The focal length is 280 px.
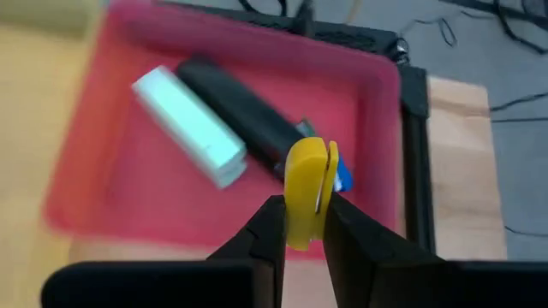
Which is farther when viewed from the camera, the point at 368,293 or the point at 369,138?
the point at 369,138

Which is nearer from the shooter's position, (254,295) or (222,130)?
(254,295)

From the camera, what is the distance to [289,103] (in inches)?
12.38

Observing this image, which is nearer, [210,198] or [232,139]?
[232,139]

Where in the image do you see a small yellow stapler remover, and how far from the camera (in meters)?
(309, 185), 0.087 meters

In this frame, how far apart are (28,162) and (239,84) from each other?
0.659 feet

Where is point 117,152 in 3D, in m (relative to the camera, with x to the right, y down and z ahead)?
(-0.150, -0.003, 0.267)

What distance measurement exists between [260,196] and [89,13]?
0.763 ft

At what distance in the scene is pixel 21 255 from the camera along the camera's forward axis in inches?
8.97

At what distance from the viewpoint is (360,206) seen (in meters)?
0.288

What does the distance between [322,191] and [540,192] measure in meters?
1.629

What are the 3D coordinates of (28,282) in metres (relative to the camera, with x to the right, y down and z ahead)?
(-0.200, 0.104, 0.225)

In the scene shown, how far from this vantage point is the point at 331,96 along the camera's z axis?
0.328 m

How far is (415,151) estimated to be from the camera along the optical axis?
314 mm

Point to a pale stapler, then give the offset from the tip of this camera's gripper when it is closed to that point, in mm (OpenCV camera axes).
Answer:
(189, 128), offset (-79, -41, 120)

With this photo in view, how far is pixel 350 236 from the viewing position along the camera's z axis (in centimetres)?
7.1

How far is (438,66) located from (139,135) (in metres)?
1.406

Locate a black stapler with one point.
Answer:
(244,115)

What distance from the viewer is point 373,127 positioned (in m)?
0.290

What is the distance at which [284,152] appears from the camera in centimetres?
24.7
